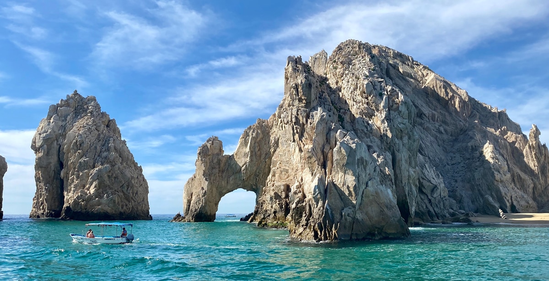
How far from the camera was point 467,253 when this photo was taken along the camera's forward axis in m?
30.4

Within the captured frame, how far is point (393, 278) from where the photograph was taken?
72.6ft

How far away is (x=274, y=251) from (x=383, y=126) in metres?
31.4

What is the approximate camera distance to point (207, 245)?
40000 millimetres

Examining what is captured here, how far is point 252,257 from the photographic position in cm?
3081

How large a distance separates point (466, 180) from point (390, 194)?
4620 centimetres

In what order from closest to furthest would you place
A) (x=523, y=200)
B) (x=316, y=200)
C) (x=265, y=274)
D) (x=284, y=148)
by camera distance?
(x=265, y=274) → (x=316, y=200) → (x=284, y=148) → (x=523, y=200)

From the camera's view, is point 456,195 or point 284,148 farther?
point 456,195

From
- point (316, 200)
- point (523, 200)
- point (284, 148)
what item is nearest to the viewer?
point (316, 200)

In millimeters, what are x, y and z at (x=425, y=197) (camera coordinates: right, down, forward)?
(25205, 9456, 66312)

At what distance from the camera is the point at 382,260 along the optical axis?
27562mm

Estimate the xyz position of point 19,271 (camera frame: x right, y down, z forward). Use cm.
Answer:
(-1700, 874, 2656)

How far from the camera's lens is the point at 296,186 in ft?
155

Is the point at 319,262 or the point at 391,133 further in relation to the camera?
the point at 391,133

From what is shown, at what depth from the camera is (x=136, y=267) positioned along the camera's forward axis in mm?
27797

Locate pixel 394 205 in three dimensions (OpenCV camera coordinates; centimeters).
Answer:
(1245, 681, 4141)

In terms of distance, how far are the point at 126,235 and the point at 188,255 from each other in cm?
1223

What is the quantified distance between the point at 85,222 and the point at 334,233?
5791 cm

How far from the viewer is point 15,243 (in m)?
42.7

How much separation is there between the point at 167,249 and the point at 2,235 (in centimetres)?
2974

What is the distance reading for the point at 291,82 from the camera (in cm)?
6150

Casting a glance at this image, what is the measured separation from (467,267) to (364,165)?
17.7 m

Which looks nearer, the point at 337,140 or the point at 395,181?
the point at 337,140
